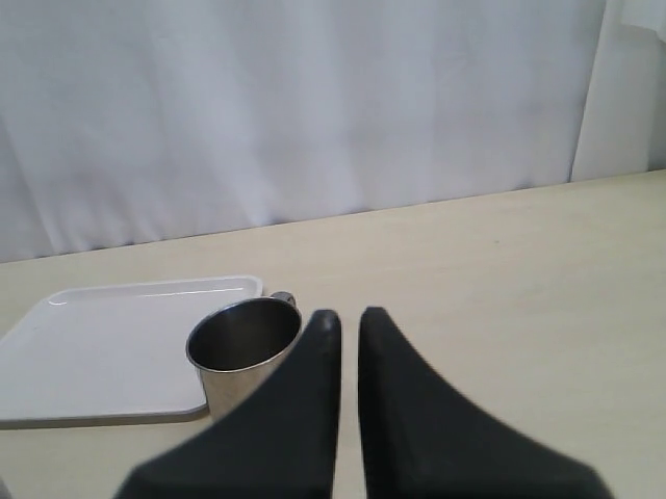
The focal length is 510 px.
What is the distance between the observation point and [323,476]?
0.053m

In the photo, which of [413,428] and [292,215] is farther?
[292,215]

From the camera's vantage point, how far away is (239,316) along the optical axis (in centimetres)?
40.2

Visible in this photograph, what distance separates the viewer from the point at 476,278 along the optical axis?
1.759ft

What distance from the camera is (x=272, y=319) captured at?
40.3 cm

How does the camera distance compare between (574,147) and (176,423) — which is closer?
(176,423)

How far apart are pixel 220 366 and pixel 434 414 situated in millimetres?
345

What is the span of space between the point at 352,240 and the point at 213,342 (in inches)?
11.64

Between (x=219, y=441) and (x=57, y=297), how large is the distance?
2.070ft

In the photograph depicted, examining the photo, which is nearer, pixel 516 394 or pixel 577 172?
pixel 516 394

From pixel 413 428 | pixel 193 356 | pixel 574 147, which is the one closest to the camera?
pixel 413 428

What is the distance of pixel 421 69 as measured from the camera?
641 millimetres

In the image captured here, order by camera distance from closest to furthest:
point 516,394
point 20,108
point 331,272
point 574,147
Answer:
point 516,394, point 331,272, point 20,108, point 574,147

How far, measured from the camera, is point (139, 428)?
407 millimetres

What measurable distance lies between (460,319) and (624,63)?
0.418 metres

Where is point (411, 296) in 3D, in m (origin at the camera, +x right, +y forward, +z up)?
(0.080, 0.520, -0.068)

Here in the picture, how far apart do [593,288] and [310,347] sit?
0.472m

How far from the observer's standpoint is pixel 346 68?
2.087ft

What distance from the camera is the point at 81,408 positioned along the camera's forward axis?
433 mm

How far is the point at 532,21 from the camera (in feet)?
2.034

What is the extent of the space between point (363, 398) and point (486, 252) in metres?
0.507

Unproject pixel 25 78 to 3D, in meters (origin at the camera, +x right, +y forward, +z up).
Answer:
(-0.372, 0.628, 0.184)

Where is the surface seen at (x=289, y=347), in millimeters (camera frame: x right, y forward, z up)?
(-28, 345, -79)
